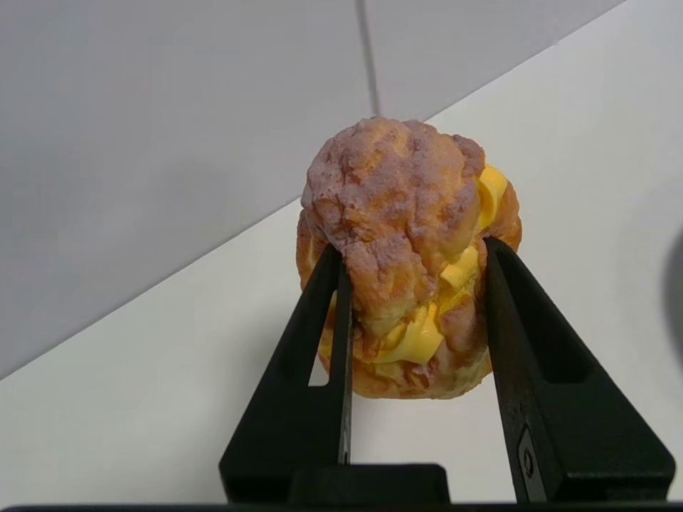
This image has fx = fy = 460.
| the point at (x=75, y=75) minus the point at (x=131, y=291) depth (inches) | -3.7 |
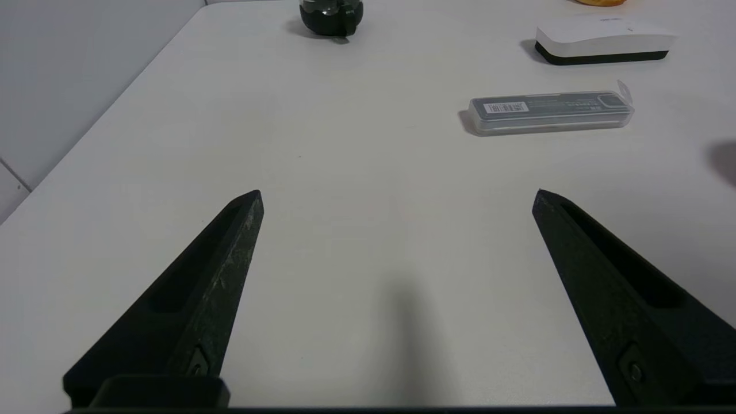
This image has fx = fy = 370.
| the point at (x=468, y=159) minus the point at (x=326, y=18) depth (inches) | -5.5 |
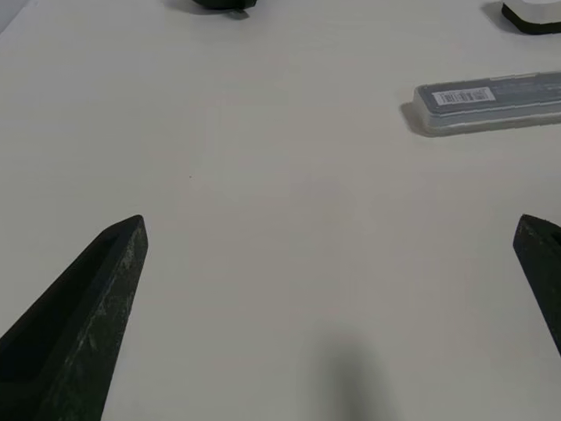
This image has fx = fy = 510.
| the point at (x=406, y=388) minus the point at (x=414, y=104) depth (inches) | -5.2 |
